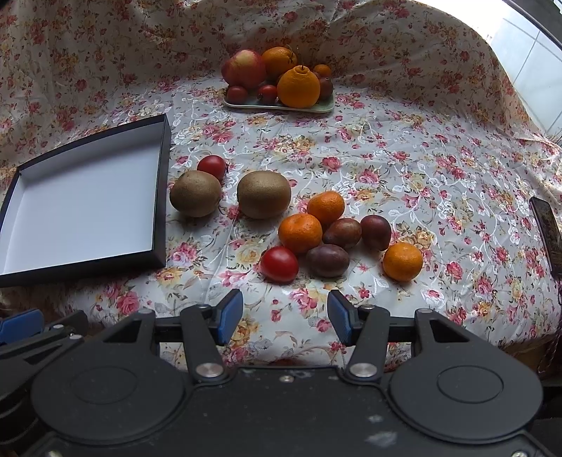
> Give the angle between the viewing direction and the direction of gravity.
30°
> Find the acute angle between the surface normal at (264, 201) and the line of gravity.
50°
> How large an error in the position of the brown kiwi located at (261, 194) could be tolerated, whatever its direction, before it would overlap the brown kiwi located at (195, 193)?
2.0 cm
